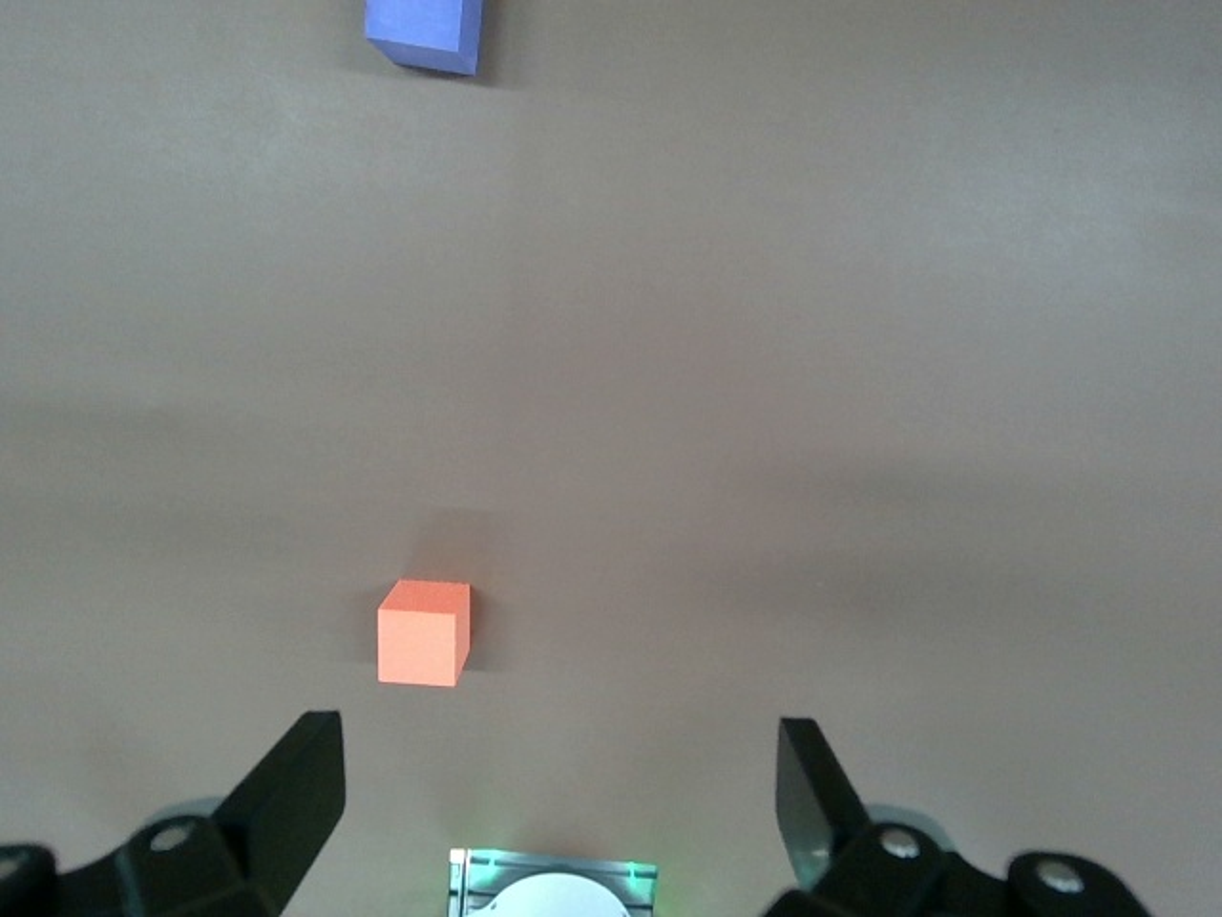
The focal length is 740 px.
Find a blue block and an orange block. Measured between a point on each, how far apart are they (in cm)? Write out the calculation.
Blue block: pixel (417, 33), depth ≈ 46.0 cm
Orange block: pixel (422, 616), depth ≈ 56.5 cm
Gap across the image ≈ 38.8 cm
Depth gap = 56.5 - 46.0 = 10.5 cm
Distance = √(gap across the image² + depth gap²) = √(38.8² + 10.5²) = 40.2 cm
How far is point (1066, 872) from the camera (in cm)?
9.5
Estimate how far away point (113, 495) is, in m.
0.599
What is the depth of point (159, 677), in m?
0.642
